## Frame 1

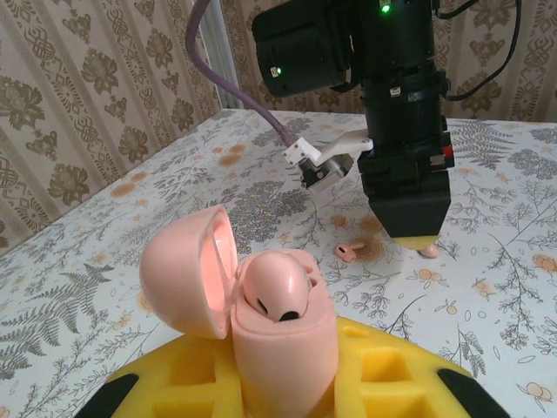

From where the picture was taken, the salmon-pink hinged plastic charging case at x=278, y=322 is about 0.059 metres away.
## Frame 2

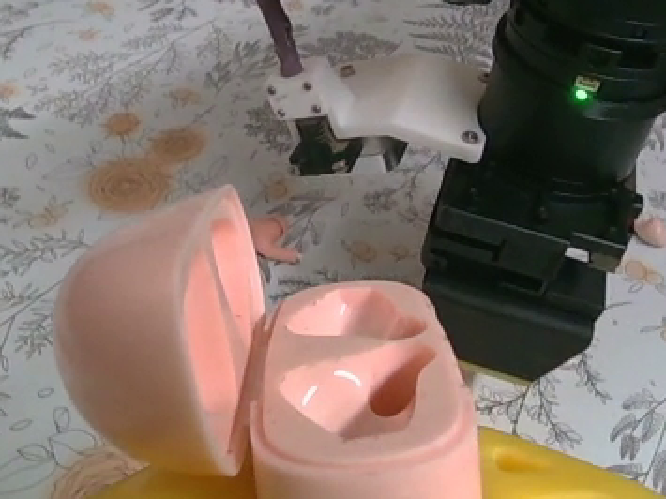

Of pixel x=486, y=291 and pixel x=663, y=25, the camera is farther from pixel x=486, y=291.
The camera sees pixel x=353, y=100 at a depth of 0.262 metres.
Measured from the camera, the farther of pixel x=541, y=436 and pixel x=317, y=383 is pixel x=541, y=436.
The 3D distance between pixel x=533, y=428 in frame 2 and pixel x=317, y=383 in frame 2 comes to 0.248 metres.
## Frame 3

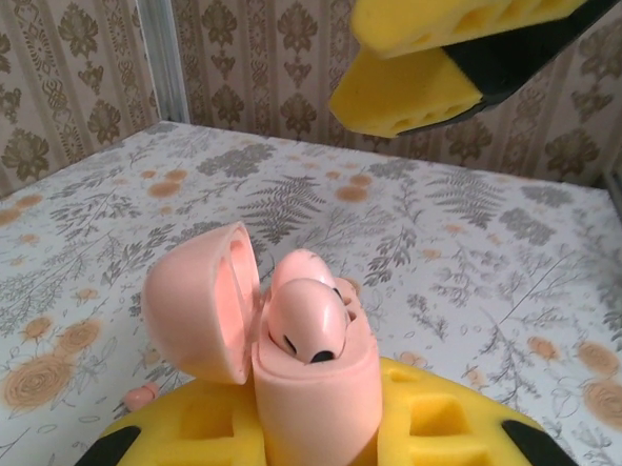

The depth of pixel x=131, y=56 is 0.688 metres.
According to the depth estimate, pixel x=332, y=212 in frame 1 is 0.418 metres from the camera.
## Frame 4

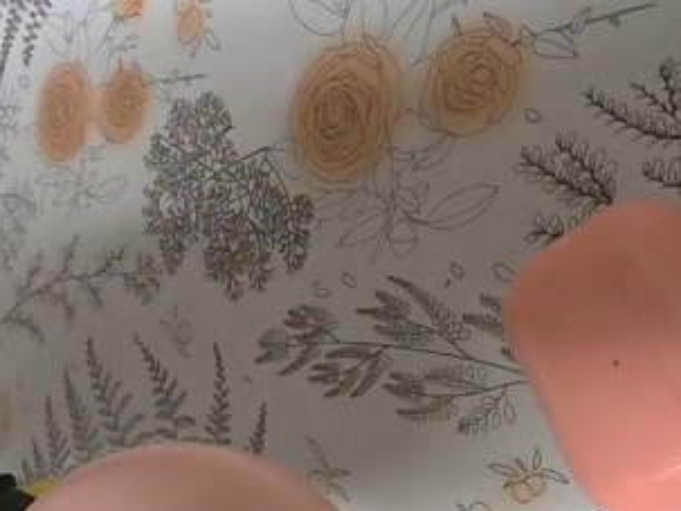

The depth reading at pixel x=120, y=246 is 0.314 metres.
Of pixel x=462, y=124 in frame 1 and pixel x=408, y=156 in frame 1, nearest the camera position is pixel x=408, y=156 in frame 1.
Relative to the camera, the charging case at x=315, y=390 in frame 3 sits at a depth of 0.056 metres.
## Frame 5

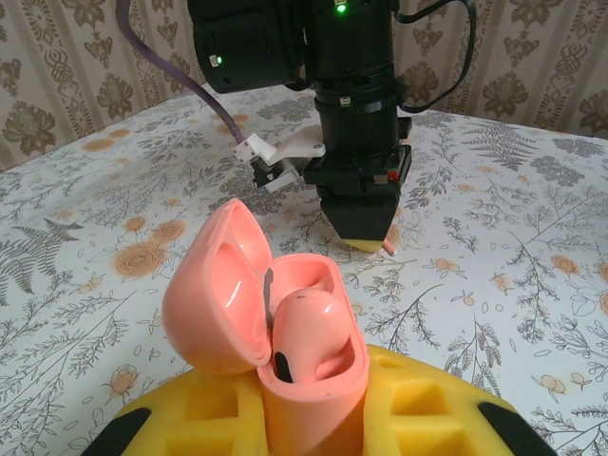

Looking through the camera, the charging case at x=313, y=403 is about 0.061 metres away.
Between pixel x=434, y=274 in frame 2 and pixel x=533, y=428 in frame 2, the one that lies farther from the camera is pixel x=533, y=428 in frame 2.
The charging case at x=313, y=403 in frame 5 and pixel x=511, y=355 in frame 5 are 0.243 metres apart.
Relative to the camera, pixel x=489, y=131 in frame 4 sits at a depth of 0.219 metres.
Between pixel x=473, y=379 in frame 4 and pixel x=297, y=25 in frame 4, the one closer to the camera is pixel x=473, y=379 in frame 4.
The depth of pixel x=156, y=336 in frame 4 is 0.297 metres.
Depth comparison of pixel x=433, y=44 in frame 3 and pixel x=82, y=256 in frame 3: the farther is pixel x=82, y=256 in frame 3.
